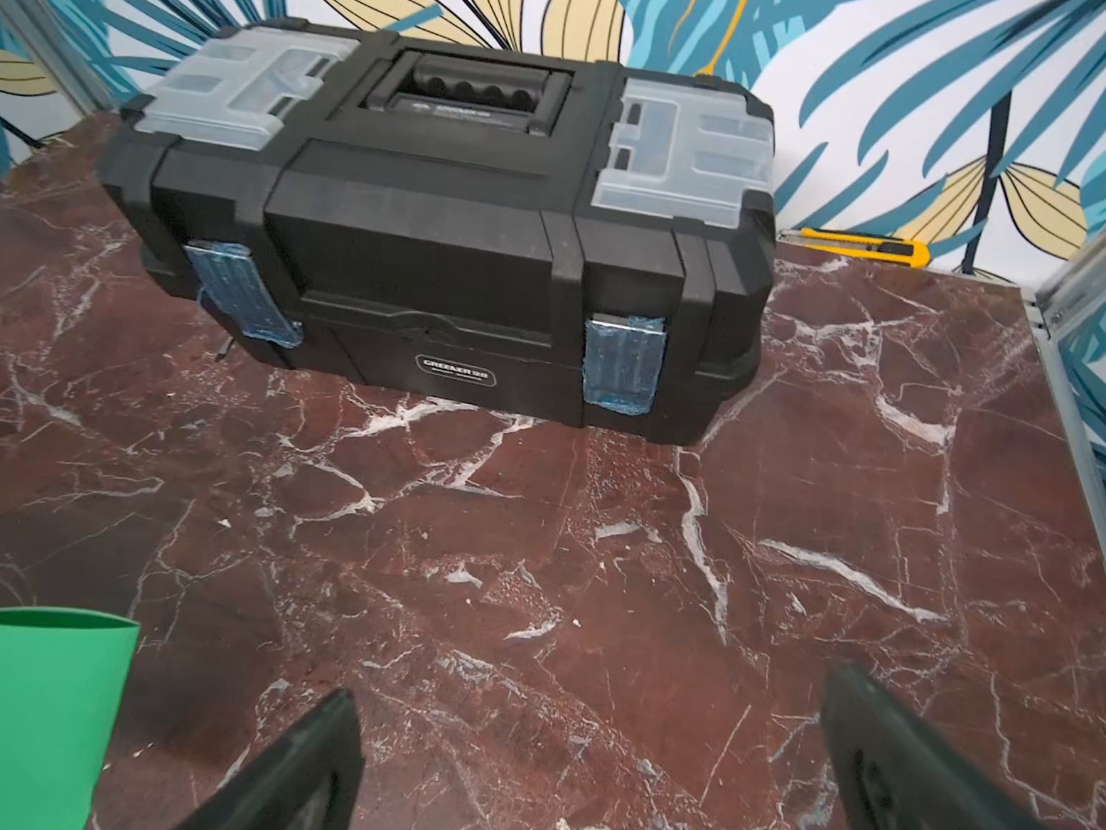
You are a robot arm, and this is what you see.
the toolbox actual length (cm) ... 39
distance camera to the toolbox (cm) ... 26
